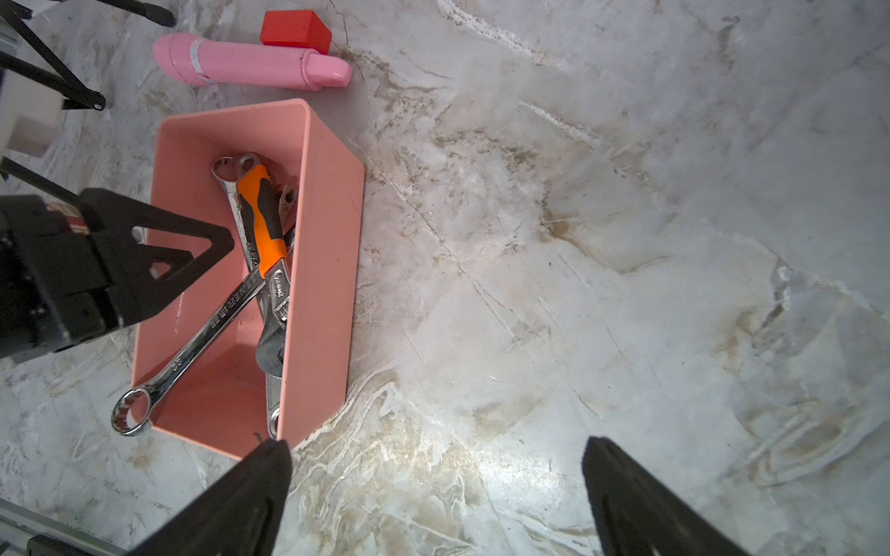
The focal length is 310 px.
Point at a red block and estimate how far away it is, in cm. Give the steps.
Pixel: (292, 28)
Endpoints: (263, 23), (331, 34)
Span in pixels = √((331 − 263)² + (34 − 23)²) = 69 px
Real span ≈ 6.4 cm
Distance = focal length × real span / span in pixels = 310 × 6.4 / 69 = 28.8 cm
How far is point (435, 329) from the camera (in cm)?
26.0
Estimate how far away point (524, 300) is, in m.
0.238
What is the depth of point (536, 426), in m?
0.231
